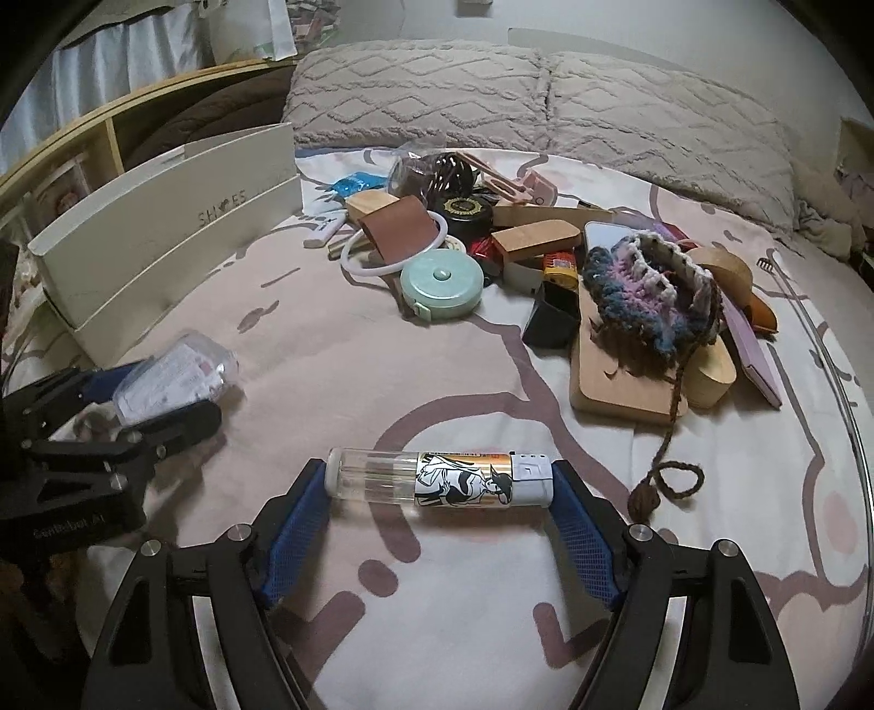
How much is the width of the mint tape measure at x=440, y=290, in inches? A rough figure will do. 2 inches, roughly.
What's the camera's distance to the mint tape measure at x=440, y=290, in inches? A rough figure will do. The camera is 7 inches from the mint tape measure at x=440, y=290.
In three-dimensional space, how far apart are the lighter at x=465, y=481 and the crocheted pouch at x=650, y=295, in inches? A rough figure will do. 5 inches
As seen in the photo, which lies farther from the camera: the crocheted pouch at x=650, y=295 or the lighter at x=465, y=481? It would be the crocheted pouch.
